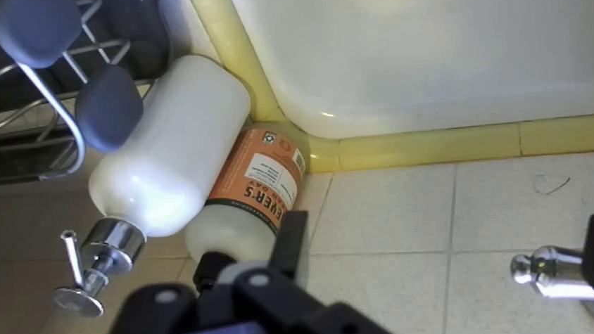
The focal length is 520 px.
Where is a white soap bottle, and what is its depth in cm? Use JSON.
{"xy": [151, 180], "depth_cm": 31.9}
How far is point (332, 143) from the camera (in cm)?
45.9
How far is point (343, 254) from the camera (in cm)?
38.6
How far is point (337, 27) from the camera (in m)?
0.489
